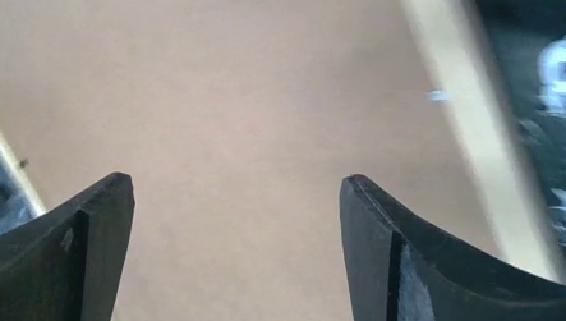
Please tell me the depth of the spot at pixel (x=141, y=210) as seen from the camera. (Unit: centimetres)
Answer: Depth: 35.5 cm.
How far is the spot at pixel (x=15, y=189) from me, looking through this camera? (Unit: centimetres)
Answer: Maybe 43.4 cm.
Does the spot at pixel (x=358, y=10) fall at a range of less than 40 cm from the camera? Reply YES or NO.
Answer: YES
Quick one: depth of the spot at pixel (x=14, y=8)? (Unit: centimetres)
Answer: Maybe 31.7 cm.
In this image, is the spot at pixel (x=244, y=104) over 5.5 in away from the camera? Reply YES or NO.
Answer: YES
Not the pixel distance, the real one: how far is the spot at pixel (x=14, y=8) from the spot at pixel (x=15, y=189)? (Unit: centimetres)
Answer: Somewhere around 17.1 cm.
